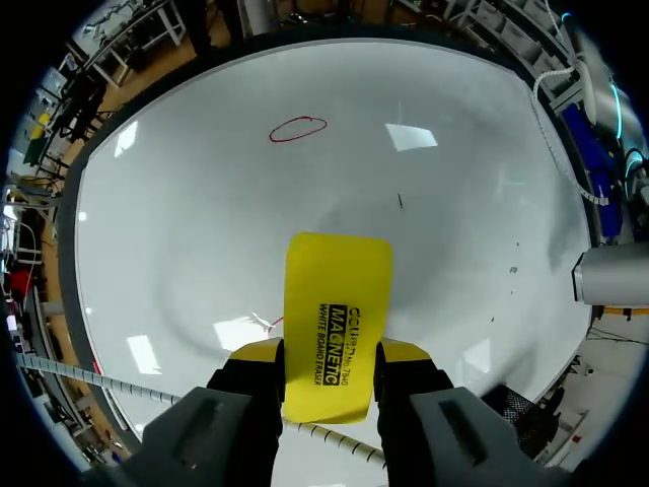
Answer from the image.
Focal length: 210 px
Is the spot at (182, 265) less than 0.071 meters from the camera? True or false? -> False
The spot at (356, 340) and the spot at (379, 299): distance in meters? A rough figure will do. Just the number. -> 0.02
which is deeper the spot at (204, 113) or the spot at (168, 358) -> spot at (204, 113)
